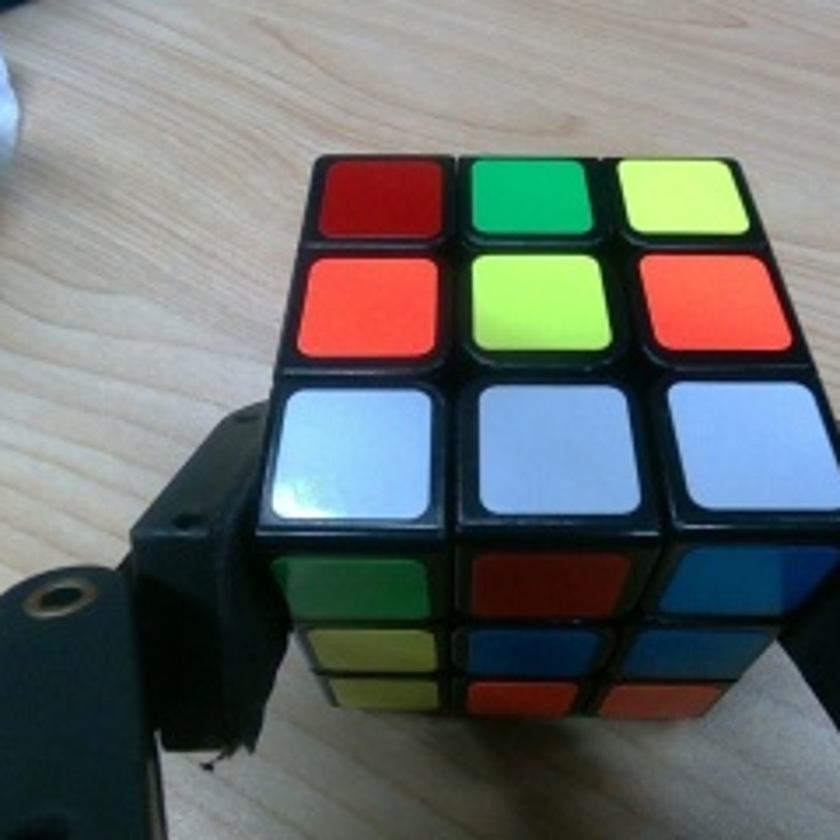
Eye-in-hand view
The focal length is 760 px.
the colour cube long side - 7.8 cm
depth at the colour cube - 6.9 cm
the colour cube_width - 5.5 cm
